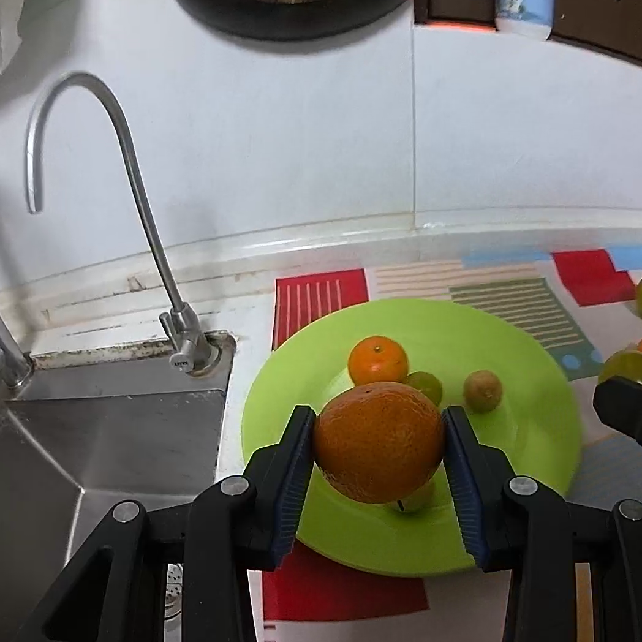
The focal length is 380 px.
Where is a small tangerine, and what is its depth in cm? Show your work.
Position in the image: (378, 359)
Endpoints: (347, 362), (407, 358)
Size in the image = √((407 - 347)² + (362 - 358)²) = 60 px
Actual size ≈ 4.0 cm
Depth = focal length · actual size / size in the image = 380 · 4.0 / 60 = 25.3 cm
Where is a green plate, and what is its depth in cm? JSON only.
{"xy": [530, 357], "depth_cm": 26.3}
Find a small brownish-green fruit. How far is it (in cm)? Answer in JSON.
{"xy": [483, 390], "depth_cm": 23.2}
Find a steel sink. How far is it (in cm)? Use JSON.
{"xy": [76, 454], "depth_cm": 24.0}
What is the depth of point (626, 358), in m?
0.116
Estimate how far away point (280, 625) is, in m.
0.133
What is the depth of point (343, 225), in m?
0.363
